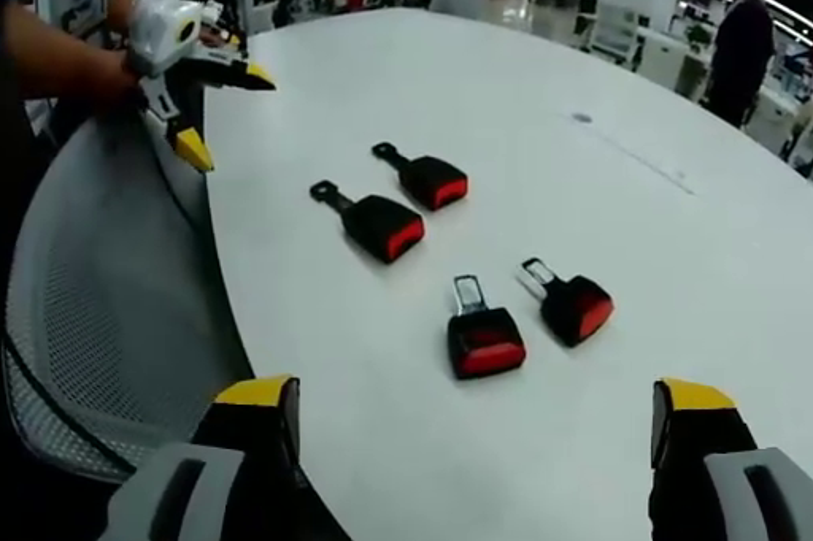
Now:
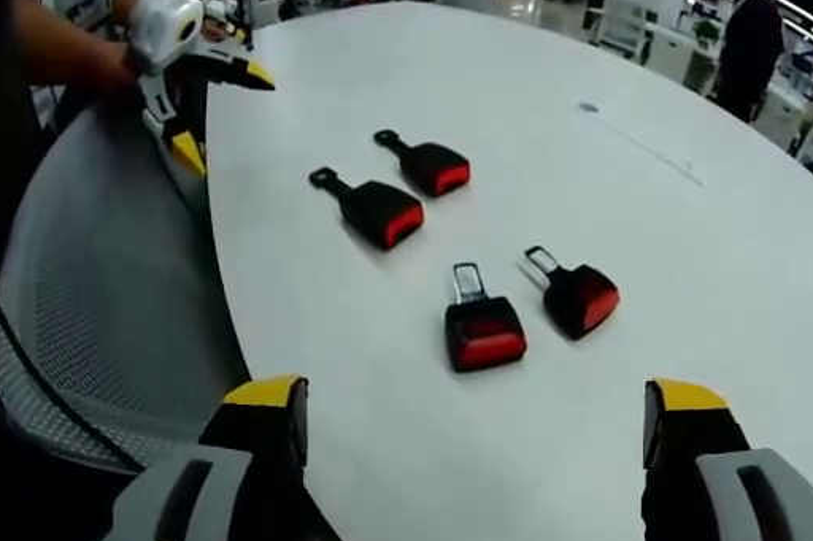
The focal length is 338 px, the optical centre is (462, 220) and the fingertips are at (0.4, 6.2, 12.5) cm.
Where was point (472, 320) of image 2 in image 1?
[473, 330]
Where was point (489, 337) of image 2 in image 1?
[490, 346]
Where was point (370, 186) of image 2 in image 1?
[371, 200]
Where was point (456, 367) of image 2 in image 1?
[458, 375]
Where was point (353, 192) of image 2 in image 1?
[354, 206]
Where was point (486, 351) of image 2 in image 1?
[487, 360]
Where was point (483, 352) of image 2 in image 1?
[484, 361]
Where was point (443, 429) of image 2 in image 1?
[447, 434]
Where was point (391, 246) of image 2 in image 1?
[393, 259]
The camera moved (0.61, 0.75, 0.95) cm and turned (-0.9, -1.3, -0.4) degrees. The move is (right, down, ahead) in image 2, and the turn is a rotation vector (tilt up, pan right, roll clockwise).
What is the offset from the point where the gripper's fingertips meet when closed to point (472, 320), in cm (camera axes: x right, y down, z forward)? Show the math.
In image 1: (473, 330)
Lens distortion: small
With the camera's turn undone = (473, 330) rotated by (0.9, 1.3, 0.4) degrees = (480, 324)
Disparity in x = 480 - 472 = 8 px, too small to triangulate
Estimated depth ≈ 22.3 cm
Right of the camera ≈ 0.7 cm
Down from the camera ≈ 6.8 cm
From the fingertips = (right, down, depth) - fingertips = (0.7, 6.8, 22.3) - (0.4, 6.2, 12.5) = (0.3, 0.6, 9.8) cm
Would closing now pinch that exact spot? no
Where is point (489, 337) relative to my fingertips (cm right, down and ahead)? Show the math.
In image 1: (490, 346)
Lens distortion: small
With the camera's turn undone = (490, 346) rotated by (0.9, 1.3, 0.4) degrees = (497, 340)
Disparity in x = 497 - 489 = 8 px, too small to triangulate
Estimated depth ≈ 21.4 cm
Right of the camera ≈ 1.8 cm
Down from the camera ≈ 7.7 cm
From the fingertips = (right, down, depth) - fingertips = (1.8, 7.7, 21.4) - (0.4, 6.2, 12.5) = (1.4, 1.5, 8.9) cm
Would closing now pinch that exact spot? no
